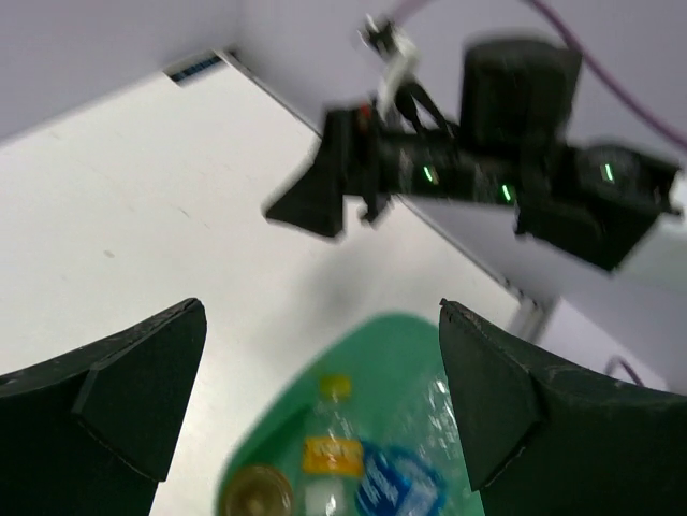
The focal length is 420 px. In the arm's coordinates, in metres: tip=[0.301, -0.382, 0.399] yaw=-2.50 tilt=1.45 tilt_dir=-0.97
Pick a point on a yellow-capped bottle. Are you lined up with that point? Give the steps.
Yellow-capped bottle: at (333, 448)
Where the gripper would land if lowered vertically: (222, 452)
Offset right in the picture ≈ 0.087 m
Offset up in the picture ≈ -0.009 m
Picture right, in the arm's axes = (cos(yaw), sin(yaw)) = (cos(-2.50), sin(-2.50)) = (-0.801, -0.598)
Picture up, in the arm's axes = (-sin(yaw), cos(yaw)) = (0.598, -0.801)
Move = offset right * picture right + offset up * picture up = 0.087 * (-0.801, -0.598) + (-0.009) * (0.598, -0.801) = (-0.075, -0.045) m
Target = tip + move = (0.301, -0.382) + (-0.075, -0.045) = (0.226, -0.427) m
Length of the move = sqrt((-0.075)^2 + (-0.045)^2) = 0.087 m
Lined up (within 0.02 m)? 0.087 >= 0.02, so no
